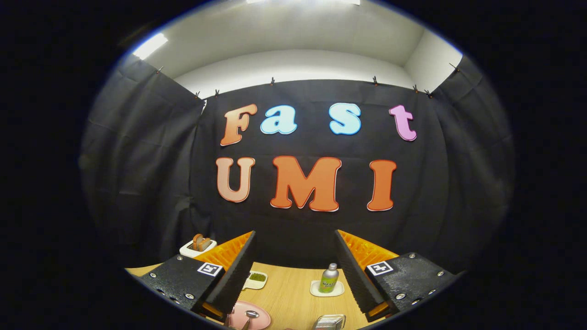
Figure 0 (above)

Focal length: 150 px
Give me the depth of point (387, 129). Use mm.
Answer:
693 mm
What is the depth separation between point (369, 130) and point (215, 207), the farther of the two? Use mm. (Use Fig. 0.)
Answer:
140 mm
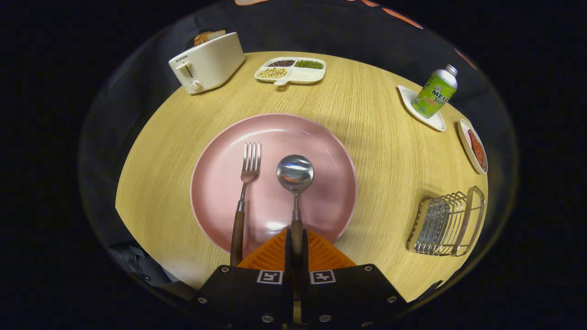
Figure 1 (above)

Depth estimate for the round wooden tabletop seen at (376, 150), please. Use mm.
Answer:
207 mm
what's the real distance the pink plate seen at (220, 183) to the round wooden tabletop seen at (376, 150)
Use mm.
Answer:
231 mm
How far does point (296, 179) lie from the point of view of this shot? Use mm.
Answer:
174 mm
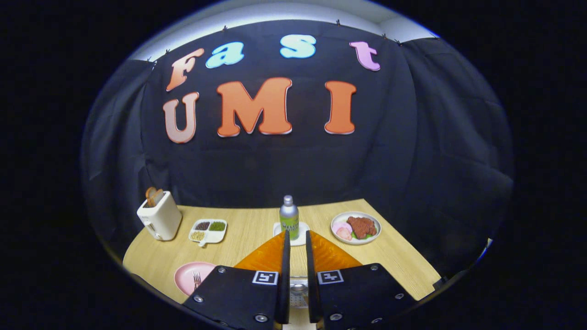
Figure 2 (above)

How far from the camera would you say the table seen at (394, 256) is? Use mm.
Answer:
334 mm
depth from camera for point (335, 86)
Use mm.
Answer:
564 mm
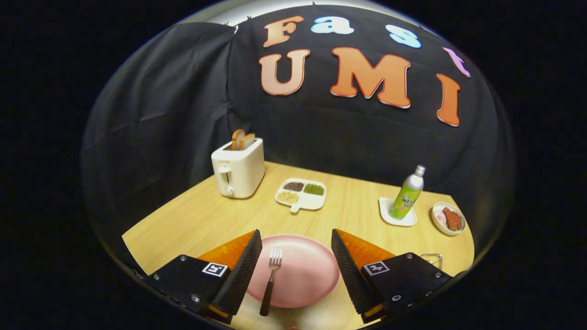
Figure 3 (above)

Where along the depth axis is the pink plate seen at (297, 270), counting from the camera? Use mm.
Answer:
234 mm
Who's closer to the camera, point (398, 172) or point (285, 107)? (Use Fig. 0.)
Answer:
point (398, 172)
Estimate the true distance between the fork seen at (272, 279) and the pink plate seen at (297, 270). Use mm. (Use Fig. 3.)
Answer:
57 mm
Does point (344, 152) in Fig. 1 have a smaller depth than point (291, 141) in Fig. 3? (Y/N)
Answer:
Y
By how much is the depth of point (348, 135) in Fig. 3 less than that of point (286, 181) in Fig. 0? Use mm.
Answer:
132 mm
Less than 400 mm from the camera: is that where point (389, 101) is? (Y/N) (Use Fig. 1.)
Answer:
Y
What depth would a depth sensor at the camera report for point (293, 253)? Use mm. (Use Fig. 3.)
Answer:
274 mm
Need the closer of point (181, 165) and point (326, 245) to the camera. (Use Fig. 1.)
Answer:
point (326, 245)
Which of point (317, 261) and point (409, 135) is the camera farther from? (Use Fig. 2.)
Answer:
point (409, 135)
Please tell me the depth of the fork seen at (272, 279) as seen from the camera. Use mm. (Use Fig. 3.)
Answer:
207 mm
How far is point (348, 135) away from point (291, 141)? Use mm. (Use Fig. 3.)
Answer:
296 mm
